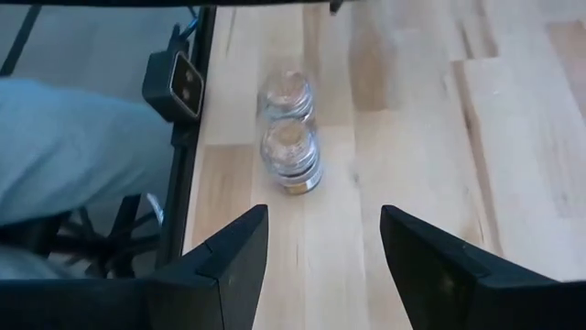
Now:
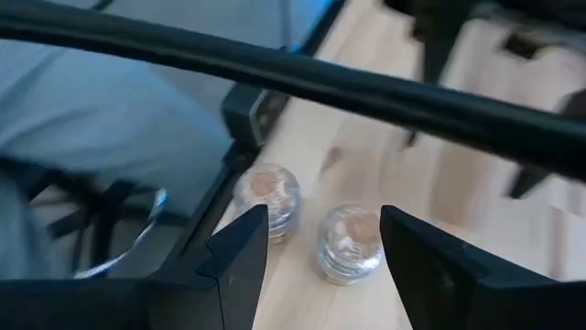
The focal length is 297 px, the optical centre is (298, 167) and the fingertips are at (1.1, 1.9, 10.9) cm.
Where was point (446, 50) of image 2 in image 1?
out of view
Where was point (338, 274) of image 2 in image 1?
[293, 180]
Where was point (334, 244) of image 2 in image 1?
[274, 155]
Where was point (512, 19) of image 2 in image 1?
out of view
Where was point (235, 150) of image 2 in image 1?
[177, 131]
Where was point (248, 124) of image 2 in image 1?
[174, 101]
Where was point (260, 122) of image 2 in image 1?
[184, 96]
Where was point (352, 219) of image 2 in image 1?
[279, 130]
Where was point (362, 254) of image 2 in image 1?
[296, 151]
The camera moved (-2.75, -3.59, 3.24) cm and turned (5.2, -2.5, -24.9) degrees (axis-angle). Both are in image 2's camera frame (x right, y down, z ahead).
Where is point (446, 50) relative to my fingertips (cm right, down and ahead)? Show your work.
In image 1: out of view, so can't triangulate
Depth: about 15.5 cm
Right of the camera = (x - centre x) * depth / focal length = (446 - 298) * 15.5 / 297 = 7.7 cm
Down from the camera = (y - centre y) * depth / focal length = (50 - 167) * 15.5 / 297 = -6.1 cm
From the fingertips = (right, down, depth) - fingertips = (7.7, -6.1, 15.5) - (1.1, 1.9, 10.9) = (6.6, -8.0, 4.6) cm
Is that point where the fingertips would close? no
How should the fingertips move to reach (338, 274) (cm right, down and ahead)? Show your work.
In image 1: (293, 180)
Lens distortion: small
Without the rotation = (293, 180) rotated by (-5.2, 2.5, 24.9) degrees = (295, 206)
Shift in y = 206 - 274 = -68 px
Pixels from centre = 206 - 167 = 39 px
Depth = (focal length * move down - pixels from centre * move ahead) / shift = (297 * (-3.59) - 39 * 3.24) / (-68) = (-1066.23 - 126.36) / (-68) = -1192.59 / (-68) = 17.5 cm
Right of the camera = (x - centre x) * depth / focal length = (338 - 298) * 17.5 / 297 = 2.4 cm
Down from the camera = (y - centre y) * depth / focal length = (274 - 167) * 17.5 / 297 = 6.3 cm
From the fingertips = (right, down, depth) - fingertips = (2.4, 6.3, 17.5) - (1.1, 1.9, 10.9) = (1.3, 4.4, 6.6) cm
Is that point where the fingertips would close? no
